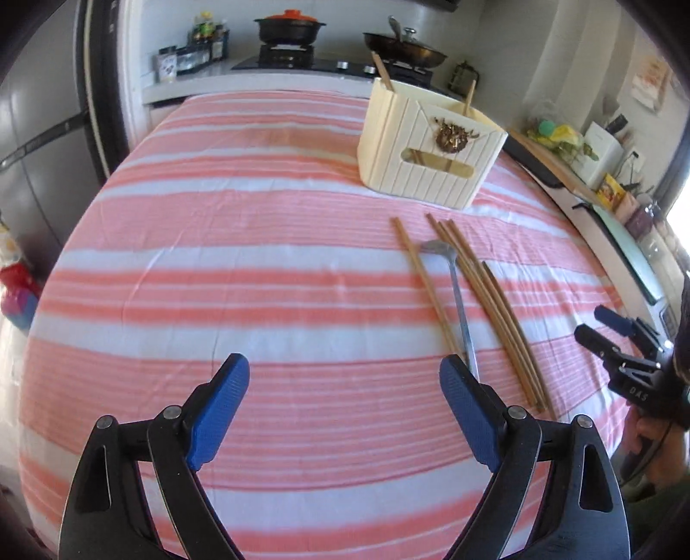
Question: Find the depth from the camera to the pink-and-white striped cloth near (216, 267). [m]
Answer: About 0.201 m.

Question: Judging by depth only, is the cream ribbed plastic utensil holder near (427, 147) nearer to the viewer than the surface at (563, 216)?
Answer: Yes.

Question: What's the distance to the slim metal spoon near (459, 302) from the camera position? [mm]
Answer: About 223 mm.

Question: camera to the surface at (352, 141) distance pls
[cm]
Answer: About 38.9 cm.

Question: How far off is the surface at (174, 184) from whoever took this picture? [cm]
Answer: About 25.4 cm.

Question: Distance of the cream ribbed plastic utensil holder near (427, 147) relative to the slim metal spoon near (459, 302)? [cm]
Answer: About 17.1 cm.

